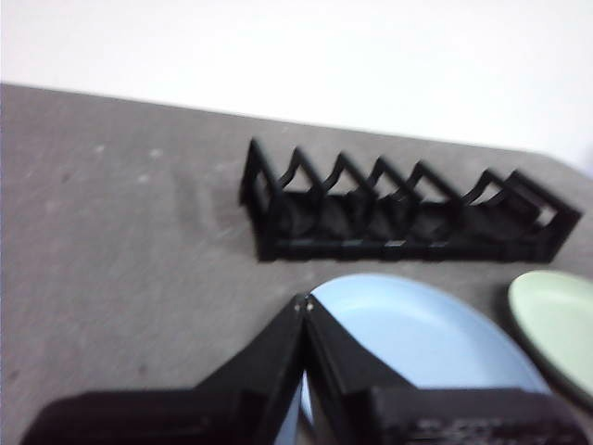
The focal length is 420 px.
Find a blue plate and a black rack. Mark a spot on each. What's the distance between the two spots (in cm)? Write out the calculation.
Blue plate: at (429, 336), depth: about 36.8 cm
Black rack: at (522, 224), depth: about 53.3 cm
Gap in the image plane: about 19.2 cm
Depth gap = 53.3 - 36.8 = 16.5 cm
Straight-line distance = sqrt(gap in the image plane^2 + depth gap^2) = sqrt(19.2^2 + 16.5^2) = 25.3 cm
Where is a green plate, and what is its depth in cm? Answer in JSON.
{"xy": [550, 303], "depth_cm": 46.4}
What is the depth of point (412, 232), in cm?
47.7
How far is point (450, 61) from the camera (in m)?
0.827
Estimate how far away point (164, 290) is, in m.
0.338
